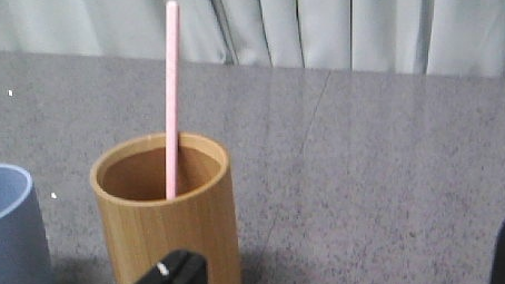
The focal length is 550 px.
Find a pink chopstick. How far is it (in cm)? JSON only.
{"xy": [171, 9], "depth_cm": 36.6}
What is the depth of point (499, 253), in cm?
10.8
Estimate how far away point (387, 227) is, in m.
0.489
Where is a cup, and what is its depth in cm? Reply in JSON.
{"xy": [146, 225], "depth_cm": 30.9}
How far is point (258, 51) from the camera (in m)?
0.807
